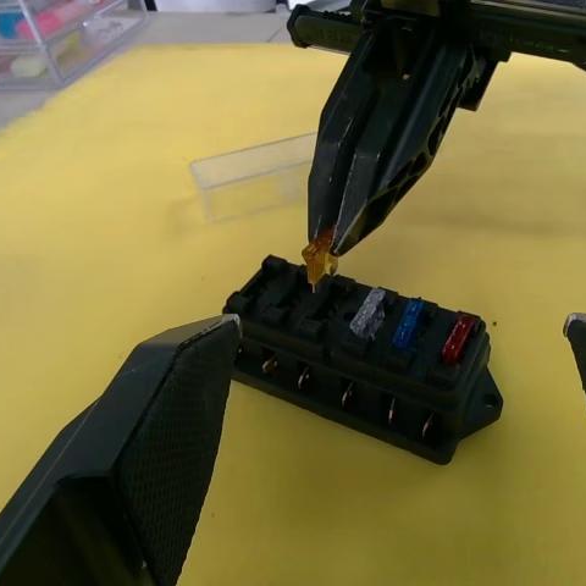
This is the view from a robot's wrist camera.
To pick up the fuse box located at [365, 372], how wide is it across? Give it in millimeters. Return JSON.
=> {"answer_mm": 50}
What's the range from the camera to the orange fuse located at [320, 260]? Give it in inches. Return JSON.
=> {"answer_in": 5.8}
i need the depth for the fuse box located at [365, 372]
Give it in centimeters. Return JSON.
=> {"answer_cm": 15.7}
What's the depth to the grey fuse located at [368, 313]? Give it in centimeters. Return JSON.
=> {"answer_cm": 16.3}
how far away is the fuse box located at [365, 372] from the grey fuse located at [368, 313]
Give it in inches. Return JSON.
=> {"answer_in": 0.8}
